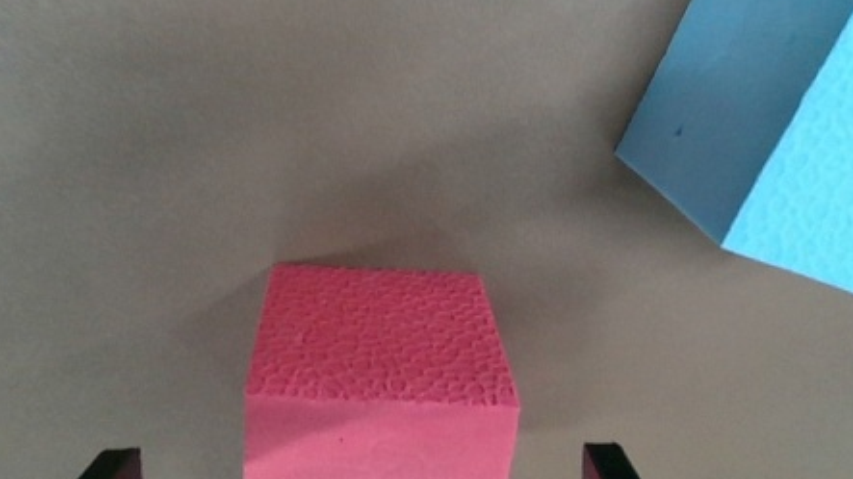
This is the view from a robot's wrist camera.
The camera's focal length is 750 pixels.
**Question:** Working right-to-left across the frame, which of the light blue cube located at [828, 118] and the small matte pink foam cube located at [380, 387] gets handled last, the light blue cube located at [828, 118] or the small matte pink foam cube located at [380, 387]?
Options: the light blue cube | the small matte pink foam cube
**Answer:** the small matte pink foam cube

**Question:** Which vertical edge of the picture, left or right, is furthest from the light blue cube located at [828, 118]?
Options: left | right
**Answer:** left

